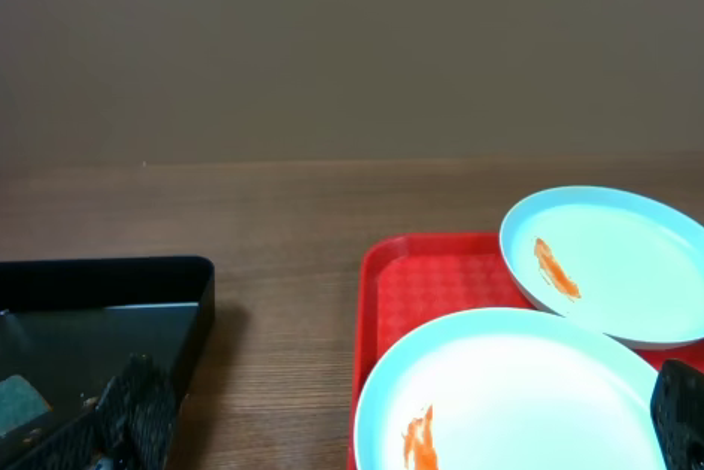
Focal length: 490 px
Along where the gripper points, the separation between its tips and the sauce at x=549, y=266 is 27 centimeters.
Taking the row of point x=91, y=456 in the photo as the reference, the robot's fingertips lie above it.
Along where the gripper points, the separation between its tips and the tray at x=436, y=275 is 27 centimeters.
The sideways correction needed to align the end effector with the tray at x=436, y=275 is 2 centimeters right.
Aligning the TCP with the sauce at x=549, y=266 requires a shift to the right.
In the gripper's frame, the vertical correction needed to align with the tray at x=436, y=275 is 15 centimeters down.
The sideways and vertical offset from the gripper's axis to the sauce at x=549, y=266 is 11 centimeters right and 14 centimeters down.
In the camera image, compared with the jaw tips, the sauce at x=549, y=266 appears higher.
